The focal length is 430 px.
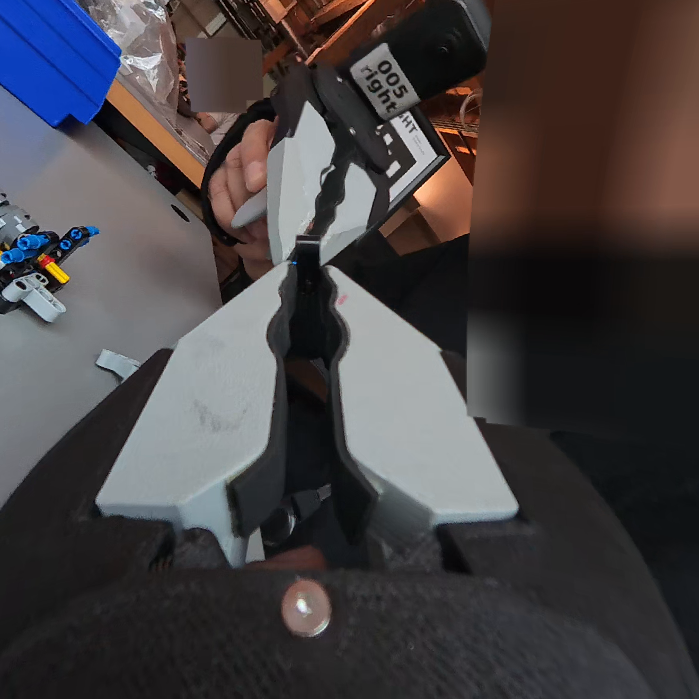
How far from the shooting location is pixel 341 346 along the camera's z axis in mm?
98

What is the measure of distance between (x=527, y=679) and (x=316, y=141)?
0.683 feet

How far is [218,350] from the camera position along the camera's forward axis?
93 millimetres

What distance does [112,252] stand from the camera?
316 millimetres

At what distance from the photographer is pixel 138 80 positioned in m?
0.633

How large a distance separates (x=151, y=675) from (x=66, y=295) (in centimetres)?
23.7

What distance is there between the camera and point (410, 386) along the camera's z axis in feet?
0.289

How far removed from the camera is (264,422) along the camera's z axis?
7.8cm

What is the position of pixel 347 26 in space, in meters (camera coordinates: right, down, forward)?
(-0.008, -3.093, 3.816)

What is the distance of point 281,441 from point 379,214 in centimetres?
18.6

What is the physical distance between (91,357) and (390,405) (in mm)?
189

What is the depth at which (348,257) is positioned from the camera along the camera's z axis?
1.997 feet

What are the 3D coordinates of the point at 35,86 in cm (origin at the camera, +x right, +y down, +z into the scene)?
(-31.1, -26.1, 37.4)

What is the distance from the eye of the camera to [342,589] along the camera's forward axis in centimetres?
5.5

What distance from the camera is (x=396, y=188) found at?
0.932 m

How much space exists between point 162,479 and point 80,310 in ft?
0.680

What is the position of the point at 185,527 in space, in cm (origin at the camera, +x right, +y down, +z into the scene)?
(-2.4, 2.6, 6.4)
